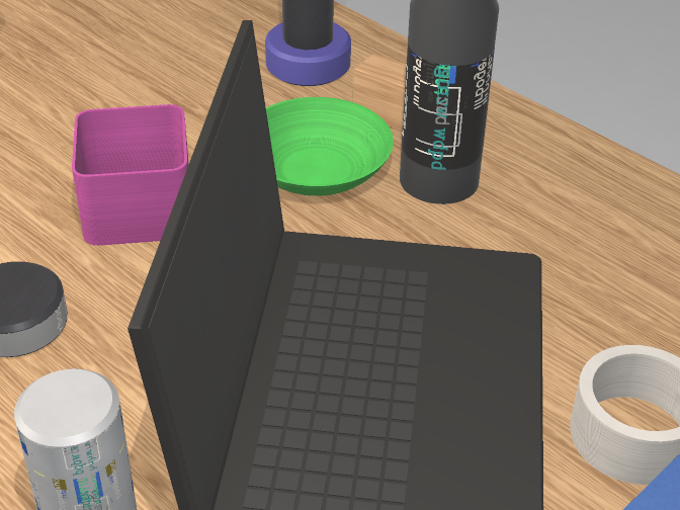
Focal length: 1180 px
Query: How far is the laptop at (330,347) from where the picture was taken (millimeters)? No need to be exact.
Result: 937
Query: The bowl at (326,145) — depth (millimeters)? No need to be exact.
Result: 1160
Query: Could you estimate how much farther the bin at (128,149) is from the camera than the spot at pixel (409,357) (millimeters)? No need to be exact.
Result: 175
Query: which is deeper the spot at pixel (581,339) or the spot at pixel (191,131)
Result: spot at pixel (191,131)
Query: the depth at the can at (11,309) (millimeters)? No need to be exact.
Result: 932
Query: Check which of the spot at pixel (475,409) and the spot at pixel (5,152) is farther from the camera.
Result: spot at pixel (5,152)
